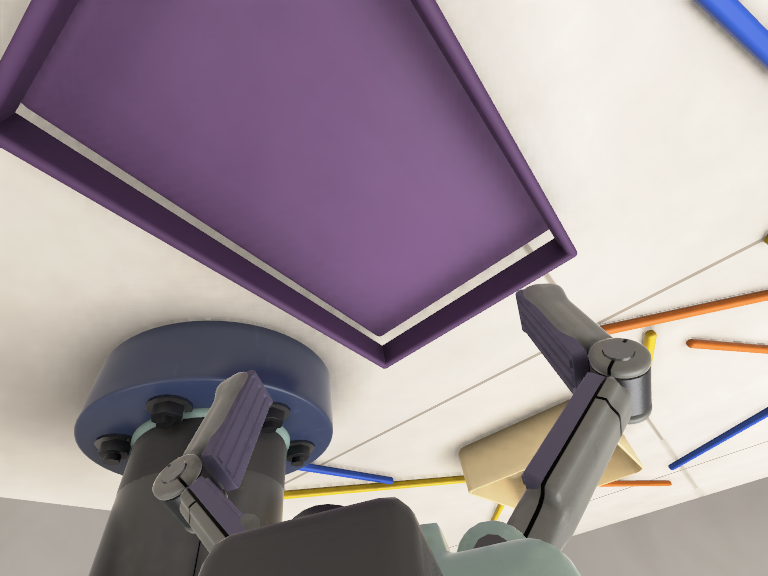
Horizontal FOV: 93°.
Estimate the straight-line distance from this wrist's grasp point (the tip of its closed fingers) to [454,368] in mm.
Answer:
215

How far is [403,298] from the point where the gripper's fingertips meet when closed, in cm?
11.8

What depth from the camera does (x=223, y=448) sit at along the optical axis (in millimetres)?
101

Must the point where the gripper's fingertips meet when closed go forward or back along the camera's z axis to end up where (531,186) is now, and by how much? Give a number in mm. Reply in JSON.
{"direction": "forward", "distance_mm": 38}

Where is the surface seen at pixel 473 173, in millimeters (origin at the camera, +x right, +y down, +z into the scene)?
(46, -58, 188)

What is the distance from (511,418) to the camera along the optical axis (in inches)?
16.40

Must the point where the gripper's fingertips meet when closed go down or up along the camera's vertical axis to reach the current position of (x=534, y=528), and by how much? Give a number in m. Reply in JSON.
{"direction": "down", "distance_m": 0.019}

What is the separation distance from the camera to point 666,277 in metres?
0.281

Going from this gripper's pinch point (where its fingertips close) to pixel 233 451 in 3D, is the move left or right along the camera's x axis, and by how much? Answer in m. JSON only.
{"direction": "left", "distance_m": 0.044}

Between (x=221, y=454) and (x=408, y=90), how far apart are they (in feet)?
0.496

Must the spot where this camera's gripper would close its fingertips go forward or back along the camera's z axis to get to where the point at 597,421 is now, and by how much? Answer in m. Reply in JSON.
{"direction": "back", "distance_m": 0.057}

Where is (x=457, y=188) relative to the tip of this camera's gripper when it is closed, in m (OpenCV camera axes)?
(0.038, -0.073, 0.064)

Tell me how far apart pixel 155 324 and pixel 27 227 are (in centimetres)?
8.3

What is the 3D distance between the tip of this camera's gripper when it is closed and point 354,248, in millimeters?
94

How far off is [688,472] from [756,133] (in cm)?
75.2

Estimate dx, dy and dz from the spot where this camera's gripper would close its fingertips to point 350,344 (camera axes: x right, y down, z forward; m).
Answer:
(-0.022, 0.014, 0.100)

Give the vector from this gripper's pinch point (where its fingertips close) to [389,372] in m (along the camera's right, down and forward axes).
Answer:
(0.004, 0.052, 0.189)

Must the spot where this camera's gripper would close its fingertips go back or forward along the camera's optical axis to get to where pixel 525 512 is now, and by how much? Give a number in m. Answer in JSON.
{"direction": "back", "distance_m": 0.064}

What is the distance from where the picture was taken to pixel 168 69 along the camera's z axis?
139 mm

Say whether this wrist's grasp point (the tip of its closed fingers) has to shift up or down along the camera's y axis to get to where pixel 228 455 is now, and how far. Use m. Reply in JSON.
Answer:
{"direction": "down", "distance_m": 0.026}
